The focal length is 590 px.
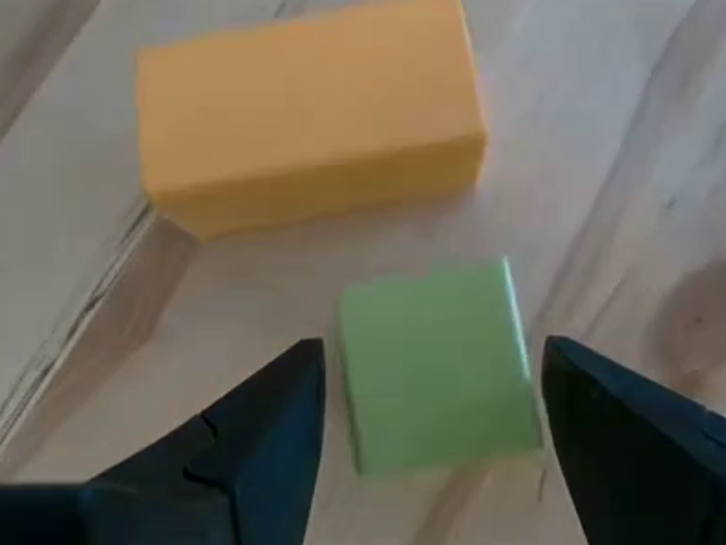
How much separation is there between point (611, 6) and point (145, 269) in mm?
120

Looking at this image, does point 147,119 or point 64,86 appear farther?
point 64,86

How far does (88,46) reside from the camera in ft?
0.467

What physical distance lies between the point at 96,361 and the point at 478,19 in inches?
4.48

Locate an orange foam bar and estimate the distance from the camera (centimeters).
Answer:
(313, 108), 10.3 centimeters

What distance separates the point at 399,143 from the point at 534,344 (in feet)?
0.167

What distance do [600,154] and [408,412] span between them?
0.072m

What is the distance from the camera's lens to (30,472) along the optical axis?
12.5cm

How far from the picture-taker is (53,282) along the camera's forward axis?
0.435 ft

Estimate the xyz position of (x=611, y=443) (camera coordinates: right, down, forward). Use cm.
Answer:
(3.3, 2.3, 7.9)

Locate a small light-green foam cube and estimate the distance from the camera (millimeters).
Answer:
[439,366], 95 millimeters

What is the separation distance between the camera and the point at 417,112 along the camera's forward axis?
0.102 meters

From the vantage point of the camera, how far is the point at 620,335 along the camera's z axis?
4.70 inches

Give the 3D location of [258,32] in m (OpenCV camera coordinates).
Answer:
(-0.019, -0.043, 0.106)

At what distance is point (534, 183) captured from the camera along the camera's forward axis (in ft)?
0.415

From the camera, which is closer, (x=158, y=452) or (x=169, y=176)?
(x=158, y=452)

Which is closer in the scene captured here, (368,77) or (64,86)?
(368,77)

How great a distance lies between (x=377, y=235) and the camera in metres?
0.128

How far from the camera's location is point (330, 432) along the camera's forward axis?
122 millimetres
